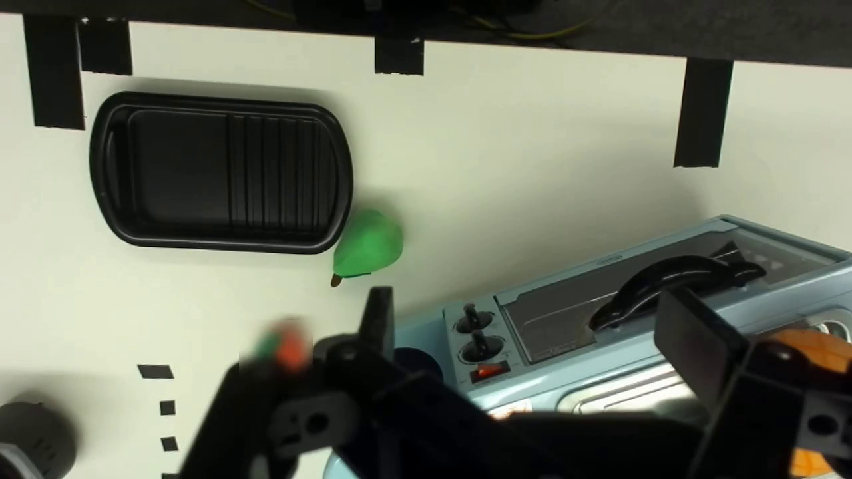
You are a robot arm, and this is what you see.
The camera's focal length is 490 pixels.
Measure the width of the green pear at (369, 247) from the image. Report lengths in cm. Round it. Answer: ~6 cm.
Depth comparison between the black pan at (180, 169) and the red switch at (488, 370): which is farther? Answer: The black pan.
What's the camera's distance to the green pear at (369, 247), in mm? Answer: ~488 mm.
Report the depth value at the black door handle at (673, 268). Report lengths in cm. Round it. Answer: ~37 cm.
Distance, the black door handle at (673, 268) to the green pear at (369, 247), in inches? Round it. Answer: ~11 in.
